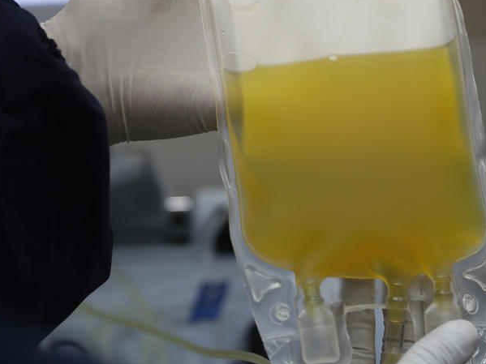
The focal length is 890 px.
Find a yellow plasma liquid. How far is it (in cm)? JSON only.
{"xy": [357, 164], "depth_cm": 39.3}
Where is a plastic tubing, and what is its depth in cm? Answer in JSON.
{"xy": [177, 338], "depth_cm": 49.4}
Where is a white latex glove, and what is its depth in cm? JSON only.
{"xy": [150, 32], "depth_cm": 47.3}
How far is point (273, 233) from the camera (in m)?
0.409
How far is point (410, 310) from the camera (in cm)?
43.3
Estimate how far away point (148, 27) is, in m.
0.472
